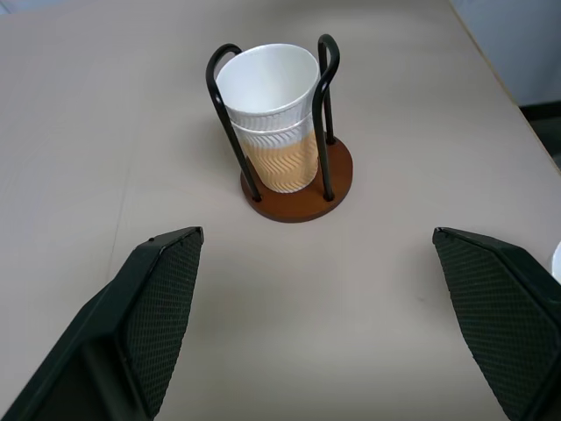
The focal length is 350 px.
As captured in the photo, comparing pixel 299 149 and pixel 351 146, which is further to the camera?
pixel 351 146

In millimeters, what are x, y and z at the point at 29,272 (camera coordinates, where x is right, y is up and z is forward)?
(-244, -57, 329)

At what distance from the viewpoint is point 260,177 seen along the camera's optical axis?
11.51 inches

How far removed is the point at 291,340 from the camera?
256mm

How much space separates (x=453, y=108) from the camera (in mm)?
339

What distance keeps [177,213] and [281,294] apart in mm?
132

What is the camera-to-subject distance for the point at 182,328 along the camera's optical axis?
0.087 metres

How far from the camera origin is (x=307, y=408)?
0.233m

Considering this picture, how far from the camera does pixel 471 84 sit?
351mm

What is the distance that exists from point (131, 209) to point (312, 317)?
209mm

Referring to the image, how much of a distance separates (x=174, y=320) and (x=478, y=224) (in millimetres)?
270

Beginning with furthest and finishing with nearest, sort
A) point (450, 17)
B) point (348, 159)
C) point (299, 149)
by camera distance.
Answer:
1. point (450, 17)
2. point (348, 159)
3. point (299, 149)

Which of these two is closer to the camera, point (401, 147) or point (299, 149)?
point (299, 149)

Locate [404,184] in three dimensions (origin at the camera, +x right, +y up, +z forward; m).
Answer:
(0.109, 0.026, 0.305)

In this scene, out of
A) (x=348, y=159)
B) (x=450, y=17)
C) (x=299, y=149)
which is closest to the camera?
(x=299, y=149)

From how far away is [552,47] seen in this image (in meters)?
0.903

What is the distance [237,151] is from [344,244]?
116 millimetres

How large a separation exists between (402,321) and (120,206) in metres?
0.283

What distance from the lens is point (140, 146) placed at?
1.258 feet

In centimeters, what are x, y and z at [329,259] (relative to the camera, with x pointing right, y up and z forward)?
(3.9, -3.8, 28.4)

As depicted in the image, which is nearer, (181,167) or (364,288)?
(364,288)

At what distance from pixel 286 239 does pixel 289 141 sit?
0.307 feet

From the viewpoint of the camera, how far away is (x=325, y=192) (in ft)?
0.955
